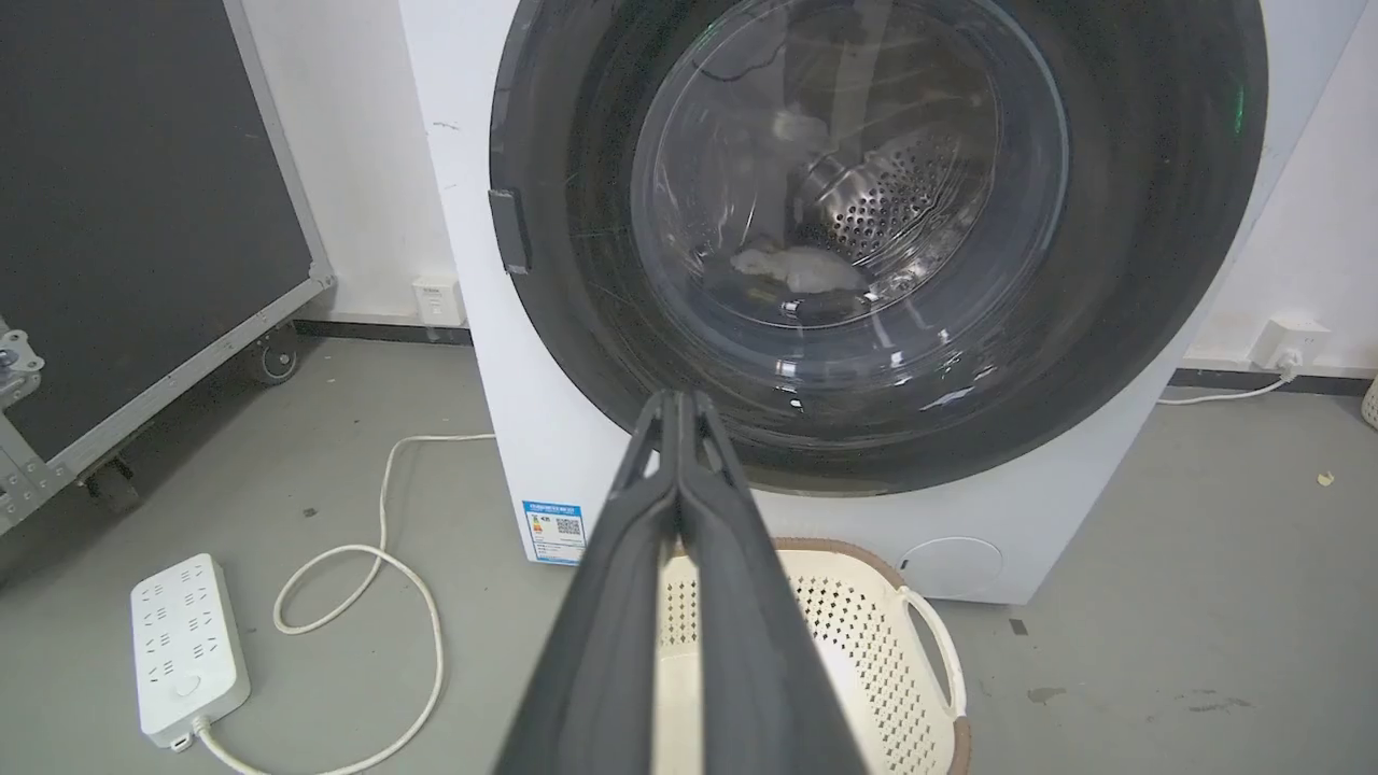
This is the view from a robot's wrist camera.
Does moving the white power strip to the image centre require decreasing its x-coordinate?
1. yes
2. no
2
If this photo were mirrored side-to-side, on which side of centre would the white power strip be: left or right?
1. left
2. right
2
